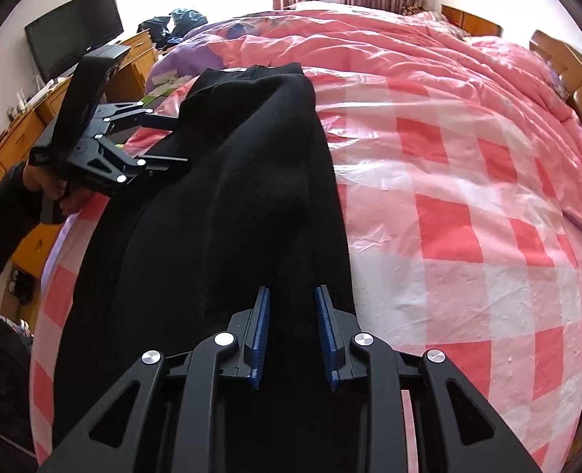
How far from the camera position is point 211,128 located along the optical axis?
0.706 ft

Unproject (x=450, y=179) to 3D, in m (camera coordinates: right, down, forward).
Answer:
(0.150, -0.054, 0.185)

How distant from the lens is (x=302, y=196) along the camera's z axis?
14.9 cm

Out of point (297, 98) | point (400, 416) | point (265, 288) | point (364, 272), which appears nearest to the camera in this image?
point (400, 416)

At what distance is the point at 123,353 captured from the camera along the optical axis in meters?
0.12

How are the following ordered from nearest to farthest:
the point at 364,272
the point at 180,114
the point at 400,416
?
the point at 400,416
the point at 364,272
the point at 180,114

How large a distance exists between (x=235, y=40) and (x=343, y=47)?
0.912 ft

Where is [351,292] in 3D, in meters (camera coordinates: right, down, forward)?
(0.034, 0.032, 0.130)

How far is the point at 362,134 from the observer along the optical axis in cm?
21.6

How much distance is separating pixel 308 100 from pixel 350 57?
0.949 feet

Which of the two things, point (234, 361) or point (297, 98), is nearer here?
point (234, 361)

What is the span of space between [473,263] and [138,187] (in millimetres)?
285

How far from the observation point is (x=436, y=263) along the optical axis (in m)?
0.14

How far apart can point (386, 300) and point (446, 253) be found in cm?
6.1

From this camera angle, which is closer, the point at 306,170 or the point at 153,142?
the point at 306,170

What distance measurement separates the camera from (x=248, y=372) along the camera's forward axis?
0.216 feet

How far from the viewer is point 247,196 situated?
0.485ft

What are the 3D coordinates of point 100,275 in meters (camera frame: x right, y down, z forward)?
(-0.150, 0.030, 0.142)

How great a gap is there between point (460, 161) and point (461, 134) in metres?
0.05

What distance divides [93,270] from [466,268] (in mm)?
284

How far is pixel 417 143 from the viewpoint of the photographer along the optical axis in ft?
0.69

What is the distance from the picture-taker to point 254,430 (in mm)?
90

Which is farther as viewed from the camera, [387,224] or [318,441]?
[387,224]
